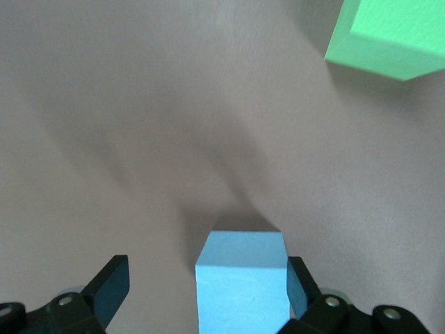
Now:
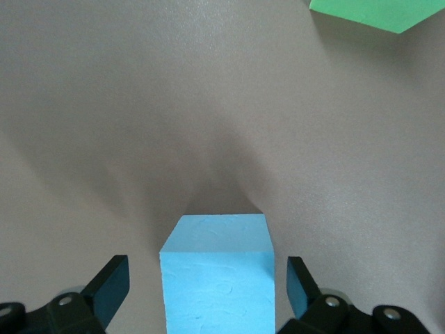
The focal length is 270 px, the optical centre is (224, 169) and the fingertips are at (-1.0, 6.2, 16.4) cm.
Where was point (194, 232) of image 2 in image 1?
[222, 248]
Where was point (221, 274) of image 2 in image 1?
[245, 285]
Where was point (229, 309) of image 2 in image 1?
[251, 314]
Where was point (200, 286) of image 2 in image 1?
[228, 294]
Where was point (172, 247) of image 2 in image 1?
[204, 260]
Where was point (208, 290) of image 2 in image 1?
[234, 298]
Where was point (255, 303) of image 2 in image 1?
[273, 310]
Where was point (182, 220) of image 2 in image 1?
[211, 235]
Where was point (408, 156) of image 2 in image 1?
[412, 186]
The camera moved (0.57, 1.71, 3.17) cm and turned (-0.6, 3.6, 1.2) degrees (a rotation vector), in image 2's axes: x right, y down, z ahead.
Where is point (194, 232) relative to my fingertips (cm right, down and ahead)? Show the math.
Match in image 1: (222, 248)
Lens distortion: small
Without the rotation = (222, 248) rotated by (0.6, -3.6, -1.2) degrees = (207, 245)
Parallax in x = 207 - 194 = 13 px
Pixels from centre = 207 - 224 = -17 px
Depth = (focal length * move right - pixels from centre * move ahead) / parallax = (270 * 0.57 - (-17) * 3.17) / 13 = (153.9 - (-53.89)) / 13 = 207.79 / 13 = 16.0 cm
Right of the camera = (x - centre x) * depth / focal length = (194 - 224) * 16.0 / 270 = -1.8 cm
Down from the camera = (y - centre y) * depth / focal length = (232 - 169) * 16.0 / 270 = 3.7 cm
From the fingertips = (right, down, depth) - fingertips = (-1.8, 3.7, 16.0) - (-1.0, 6.2, 16.4) = (-0.8, -2.5, -0.4) cm
Would closing now pinch that exact spot? no
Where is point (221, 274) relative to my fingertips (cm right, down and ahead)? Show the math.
Match in image 1: (245, 285)
Lens distortion: small
Without the rotation = (245, 285) rotated by (0.6, -3.6, -1.2) degrees = (230, 281)
Parallax in x = 230 - 221 = 9 px, too small to triangulate
Depth by eye ~ 14.3 cm
Right of the camera = (x - centre x) * depth / focal length = (221 - 224) * 14.3 / 270 = -0.2 cm
Down from the camera = (y - centre y) * depth / focal length = (274 - 169) * 14.3 / 270 = 5.6 cm
From the fingertips = (right, down, depth) - fingertips = (-0.2, 5.6, 14.3) - (-1.0, 6.2, 16.4) = (0.8, -0.6, -2.1) cm
Would closing now pinch that exact spot? yes
